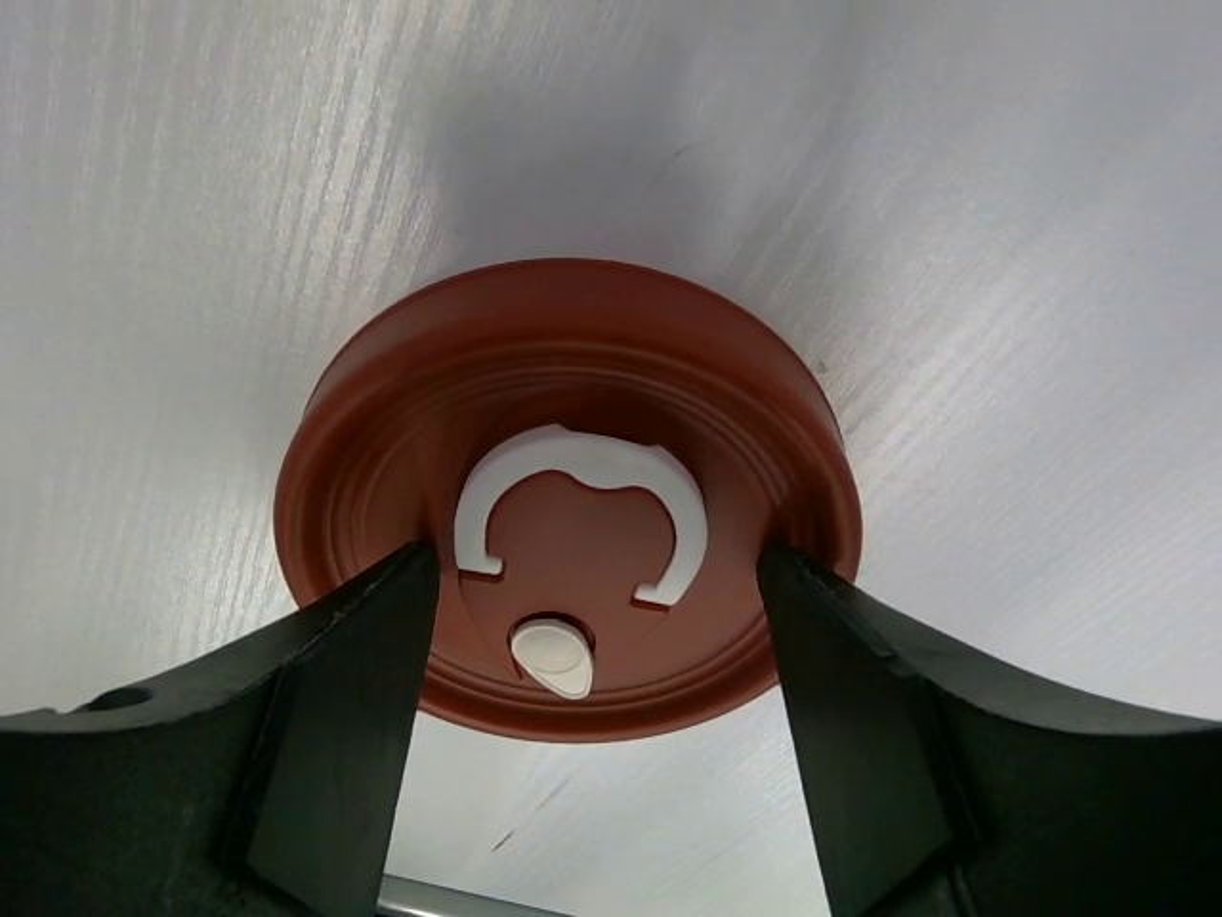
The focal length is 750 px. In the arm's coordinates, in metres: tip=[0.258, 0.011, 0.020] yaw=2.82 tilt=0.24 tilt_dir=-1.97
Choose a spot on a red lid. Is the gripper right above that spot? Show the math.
Red lid: pixel (573, 459)
Where the gripper would land: (604, 561)
Offset right in the picture: about -0.005 m
Offset up in the picture: about 0.029 m
Picture right, in the arm's axes = (cos(yaw), sin(yaw)) = (cos(2.82), sin(2.82)) = (-0.949, 0.316)
Picture up, in the arm's axes = (-sin(yaw), cos(yaw)) = (-0.316, -0.949)
Move = offset right * picture right + offset up * picture up = -0.005 * (-0.949, 0.316) + 0.029 * (-0.316, -0.949) = (-0.004, -0.029) m
Goal = tip + move = (0.258, 0.011) + (-0.004, -0.029) = (0.254, -0.018) m
Distance to move = sqrt((-0.004)^2 + (-0.029)^2) = 0.029 m
Lined up (within 0.02 m)? 0.029 >= 0.02, so no
